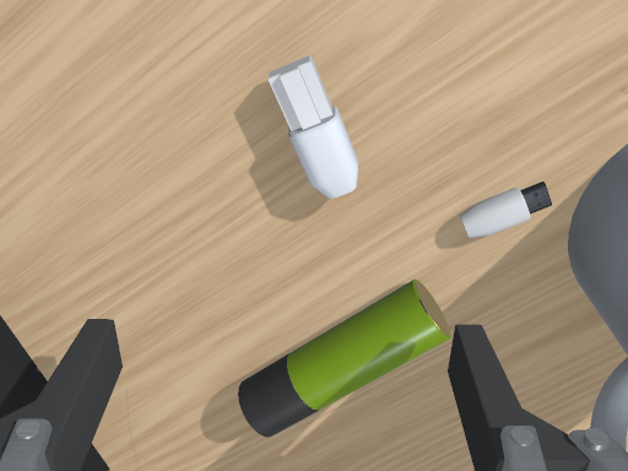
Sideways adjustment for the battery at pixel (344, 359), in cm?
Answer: 1.7 cm right
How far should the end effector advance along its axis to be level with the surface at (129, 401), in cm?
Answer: Roughly 3.4 cm
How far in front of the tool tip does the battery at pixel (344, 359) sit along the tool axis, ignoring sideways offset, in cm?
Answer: Roughly 1.6 cm
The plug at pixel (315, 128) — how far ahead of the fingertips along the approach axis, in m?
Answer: Roughly 0.021 m
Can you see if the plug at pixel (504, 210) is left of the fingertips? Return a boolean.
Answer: False
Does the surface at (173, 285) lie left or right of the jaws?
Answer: Left
